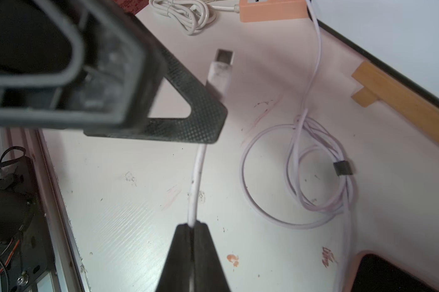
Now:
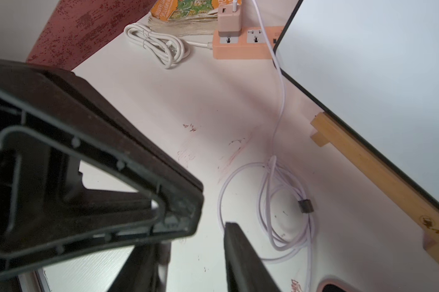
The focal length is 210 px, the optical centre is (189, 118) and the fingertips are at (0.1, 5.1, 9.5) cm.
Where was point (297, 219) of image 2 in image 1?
[332, 184]
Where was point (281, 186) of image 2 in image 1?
[313, 147]
